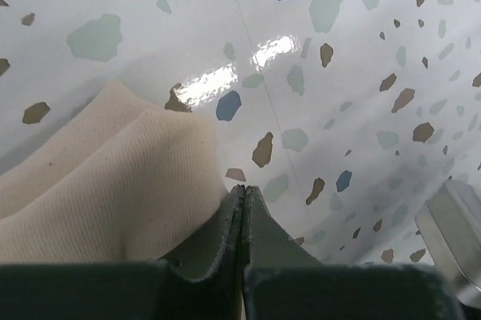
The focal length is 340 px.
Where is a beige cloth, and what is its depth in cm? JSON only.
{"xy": [124, 182], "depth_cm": 11.2}
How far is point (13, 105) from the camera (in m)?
0.129
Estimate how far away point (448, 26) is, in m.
0.216
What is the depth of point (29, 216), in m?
0.104
